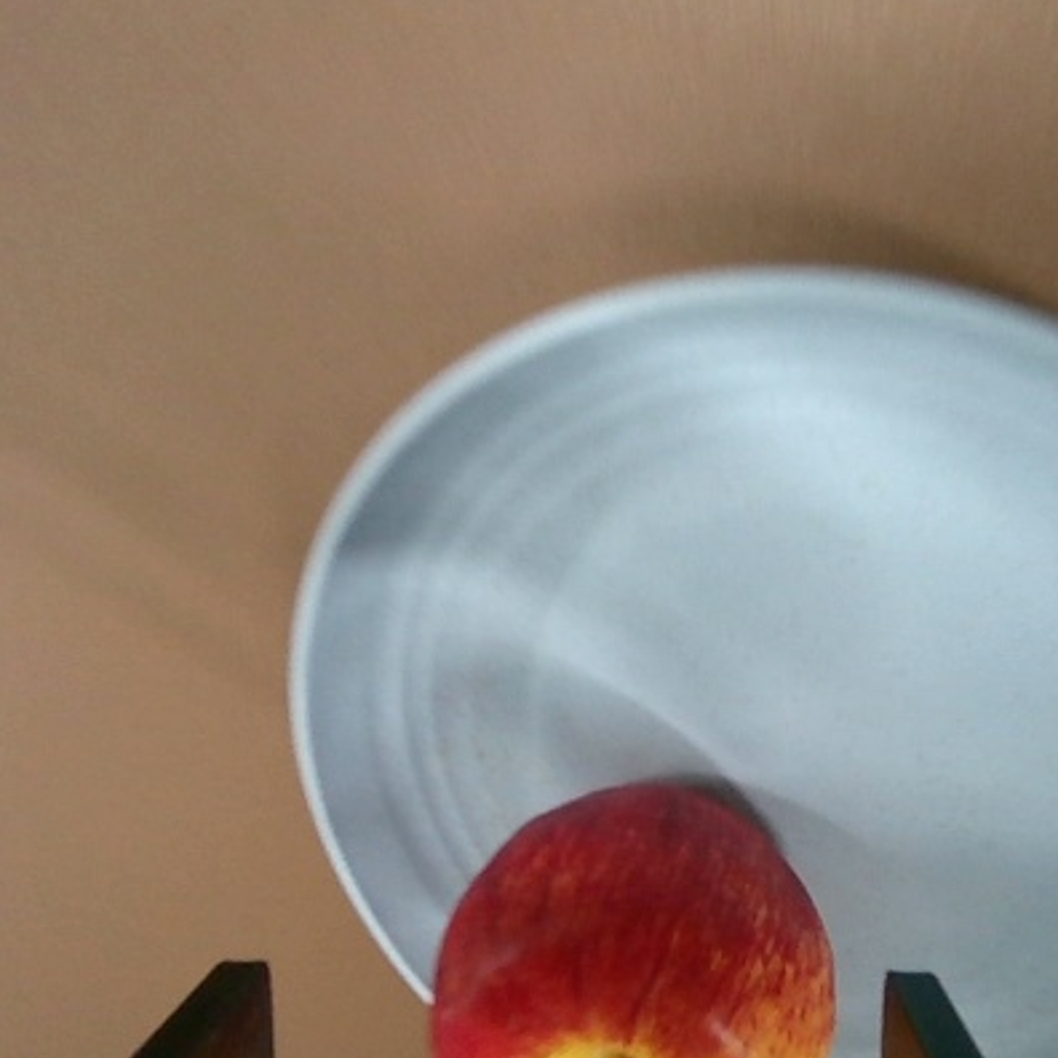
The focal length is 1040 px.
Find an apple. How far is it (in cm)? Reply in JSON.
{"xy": [631, 1016], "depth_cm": 16.4}
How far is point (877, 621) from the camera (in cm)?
18.6
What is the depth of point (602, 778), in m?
0.221
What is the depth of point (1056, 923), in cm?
20.0
